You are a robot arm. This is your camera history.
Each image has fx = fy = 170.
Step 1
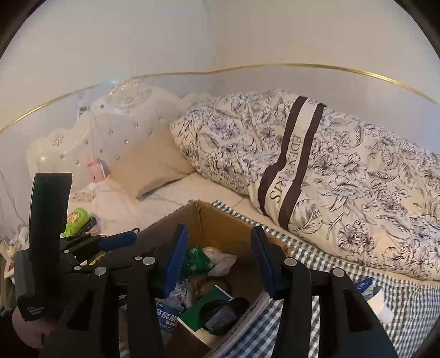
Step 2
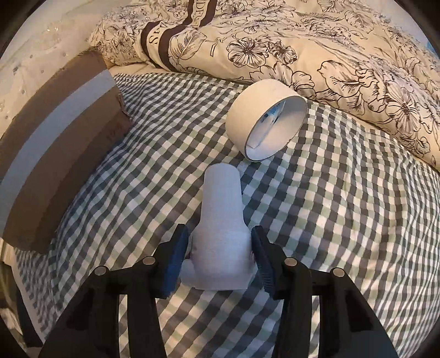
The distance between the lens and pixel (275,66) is 19.5 centimetres.
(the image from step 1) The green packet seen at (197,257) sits 33.6 centimetres from the camera.
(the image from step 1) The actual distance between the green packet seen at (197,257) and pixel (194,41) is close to 166.5 centimetres.
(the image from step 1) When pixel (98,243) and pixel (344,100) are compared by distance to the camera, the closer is pixel (98,243).
